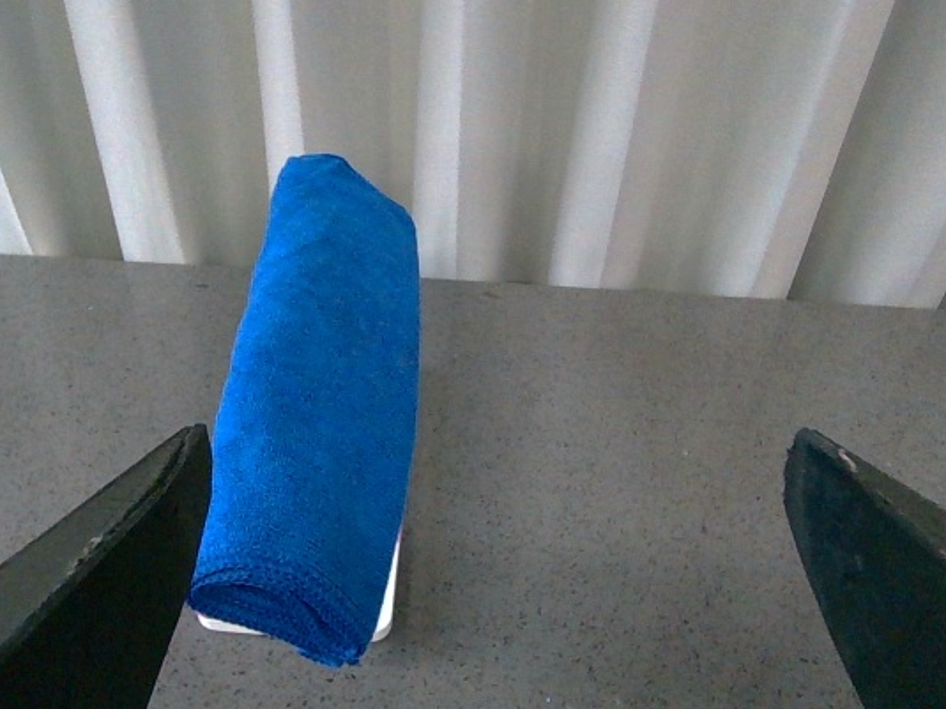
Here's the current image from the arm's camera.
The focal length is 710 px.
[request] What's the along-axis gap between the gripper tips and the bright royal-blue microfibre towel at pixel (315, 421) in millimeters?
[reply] 162 millimetres
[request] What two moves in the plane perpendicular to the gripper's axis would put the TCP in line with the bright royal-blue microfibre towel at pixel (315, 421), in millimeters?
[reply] left by 57 millimetres, then down by 125 millimetres
